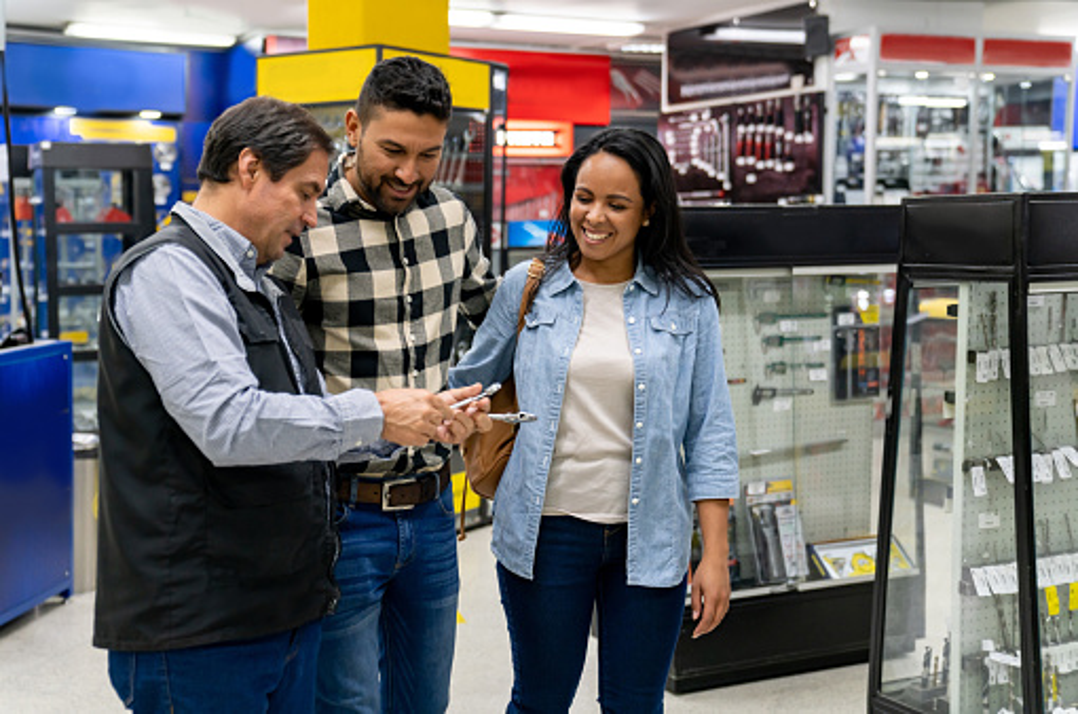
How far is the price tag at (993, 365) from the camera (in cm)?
320.5
